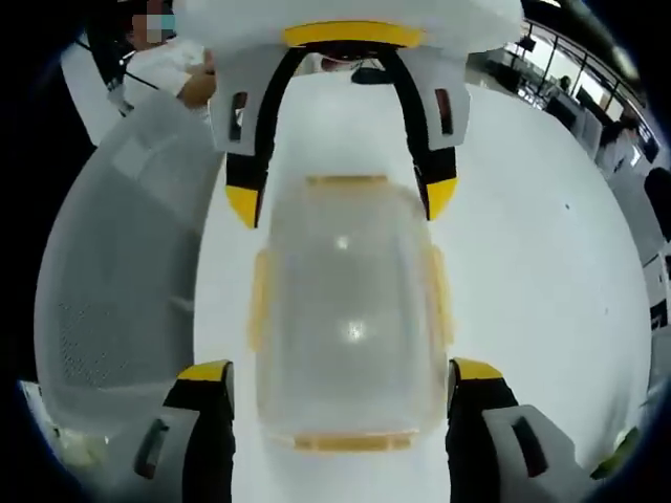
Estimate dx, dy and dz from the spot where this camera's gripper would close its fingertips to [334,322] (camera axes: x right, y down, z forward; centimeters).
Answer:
(-1.5, 0.2, 6.4)

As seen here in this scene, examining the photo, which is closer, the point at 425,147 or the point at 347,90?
the point at 425,147

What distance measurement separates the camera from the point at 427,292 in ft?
0.652

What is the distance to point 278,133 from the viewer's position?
1.029 feet

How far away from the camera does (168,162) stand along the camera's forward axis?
21.6cm

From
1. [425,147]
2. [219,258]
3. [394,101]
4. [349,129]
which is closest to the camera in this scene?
[425,147]

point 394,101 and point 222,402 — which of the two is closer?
point 222,402

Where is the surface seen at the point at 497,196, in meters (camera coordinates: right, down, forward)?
(0.223, -0.087, 0.247)

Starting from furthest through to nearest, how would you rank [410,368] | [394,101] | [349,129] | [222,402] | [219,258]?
[394,101]
[349,129]
[219,258]
[410,368]
[222,402]

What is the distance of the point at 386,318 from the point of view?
19.1cm

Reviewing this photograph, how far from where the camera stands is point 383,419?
0.501 ft

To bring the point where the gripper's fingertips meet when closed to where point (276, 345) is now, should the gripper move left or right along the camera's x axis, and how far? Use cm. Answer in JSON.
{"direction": "left", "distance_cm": 6.8}

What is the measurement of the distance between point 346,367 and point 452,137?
0.607 ft

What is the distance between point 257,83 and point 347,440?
0.251m

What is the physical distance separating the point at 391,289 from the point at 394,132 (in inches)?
9.92

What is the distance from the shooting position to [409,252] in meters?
0.217

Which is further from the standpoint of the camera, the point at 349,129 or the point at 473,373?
the point at 349,129

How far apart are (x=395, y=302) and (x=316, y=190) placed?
0.513 feet

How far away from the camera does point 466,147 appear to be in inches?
11.47

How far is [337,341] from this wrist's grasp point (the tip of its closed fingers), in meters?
0.061

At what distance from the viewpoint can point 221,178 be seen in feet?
0.908

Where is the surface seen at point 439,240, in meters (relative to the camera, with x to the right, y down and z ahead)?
(0.108, -0.019, 0.221)

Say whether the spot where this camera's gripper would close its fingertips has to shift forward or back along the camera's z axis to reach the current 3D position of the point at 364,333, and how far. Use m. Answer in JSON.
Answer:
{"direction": "forward", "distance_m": 0.059}

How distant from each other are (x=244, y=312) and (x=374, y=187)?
0.658ft

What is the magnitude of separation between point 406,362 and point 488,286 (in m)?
0.119

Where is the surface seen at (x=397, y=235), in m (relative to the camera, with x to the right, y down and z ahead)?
(0.061, -0.024, 0.225)

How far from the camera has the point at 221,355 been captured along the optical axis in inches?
7.10
